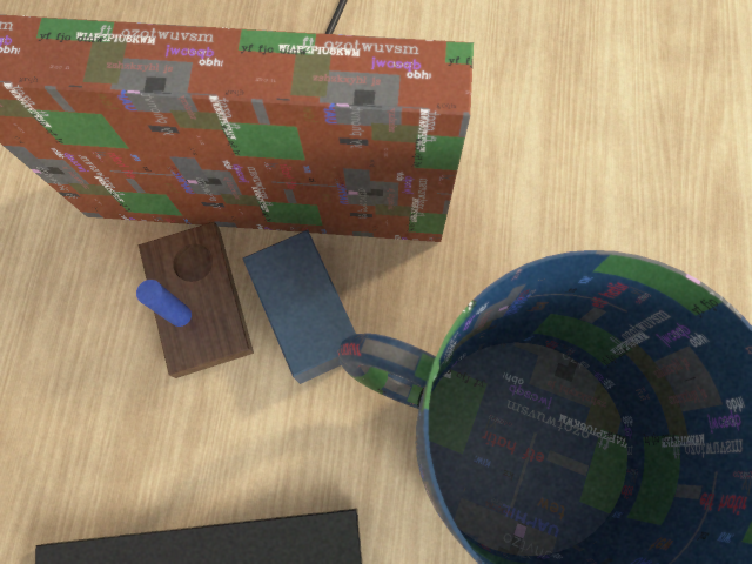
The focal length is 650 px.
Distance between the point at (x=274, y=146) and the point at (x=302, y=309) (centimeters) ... 7.5
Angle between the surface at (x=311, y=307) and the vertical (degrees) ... 90
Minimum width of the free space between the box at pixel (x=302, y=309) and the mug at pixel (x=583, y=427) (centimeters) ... 1.3
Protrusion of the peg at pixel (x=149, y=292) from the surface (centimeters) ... 3.9
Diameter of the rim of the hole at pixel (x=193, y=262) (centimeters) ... 1.8
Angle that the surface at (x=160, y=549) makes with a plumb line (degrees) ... 90
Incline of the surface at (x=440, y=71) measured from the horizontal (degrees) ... 0
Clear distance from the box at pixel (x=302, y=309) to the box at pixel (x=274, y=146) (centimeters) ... 0.7
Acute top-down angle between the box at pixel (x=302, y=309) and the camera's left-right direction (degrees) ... 65
